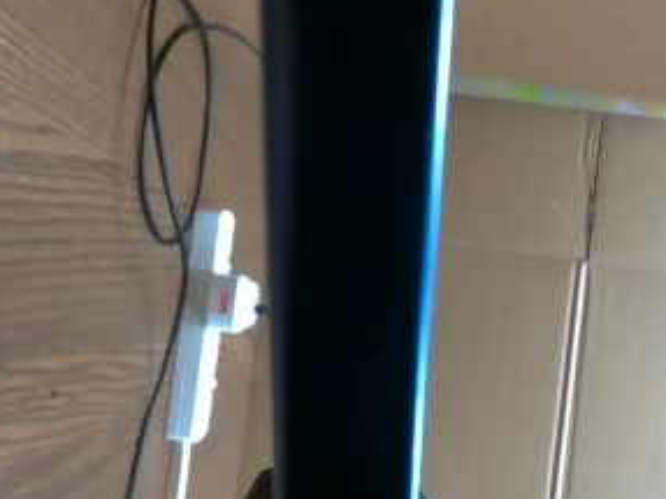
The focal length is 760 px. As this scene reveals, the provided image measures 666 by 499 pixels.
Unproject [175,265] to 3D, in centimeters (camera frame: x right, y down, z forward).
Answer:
(-13.0, 1.3, 62.5)

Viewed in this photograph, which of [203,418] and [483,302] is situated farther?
[483,302]

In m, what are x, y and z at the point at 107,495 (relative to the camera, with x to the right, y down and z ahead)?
(-0.157, 0.172, 0.530)

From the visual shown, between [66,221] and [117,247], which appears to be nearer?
[66,221]

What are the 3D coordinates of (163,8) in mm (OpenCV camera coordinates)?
(-116, -166, 518)

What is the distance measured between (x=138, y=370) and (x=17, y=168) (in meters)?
0.246

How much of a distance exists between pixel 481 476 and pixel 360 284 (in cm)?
104.5

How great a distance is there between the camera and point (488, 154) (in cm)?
105.7

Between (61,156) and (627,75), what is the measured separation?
766 mm

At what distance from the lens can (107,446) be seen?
0.517 meters

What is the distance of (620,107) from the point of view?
104.4 centimetres

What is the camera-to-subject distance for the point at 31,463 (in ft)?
1.336

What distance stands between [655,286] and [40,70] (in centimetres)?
89.2

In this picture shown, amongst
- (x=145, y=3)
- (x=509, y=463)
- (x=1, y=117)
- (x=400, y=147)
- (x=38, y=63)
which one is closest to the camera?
(x=400, y=147)

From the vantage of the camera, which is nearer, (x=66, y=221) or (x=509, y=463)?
(x=66, y=221)

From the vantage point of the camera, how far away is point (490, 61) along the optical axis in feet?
3.151

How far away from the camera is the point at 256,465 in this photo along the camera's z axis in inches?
41.09

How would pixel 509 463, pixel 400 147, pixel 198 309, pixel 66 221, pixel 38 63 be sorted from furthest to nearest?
pixel 509 463 → pixel 198 309 → pixel 66 221 → pixel 38 63 → pixel 400 147

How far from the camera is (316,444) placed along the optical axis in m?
0.059

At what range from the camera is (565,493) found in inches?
40.11

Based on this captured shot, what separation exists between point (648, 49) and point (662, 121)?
0.721ft

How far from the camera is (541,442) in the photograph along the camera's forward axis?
3.367 ft

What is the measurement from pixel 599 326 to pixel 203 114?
2.127ft
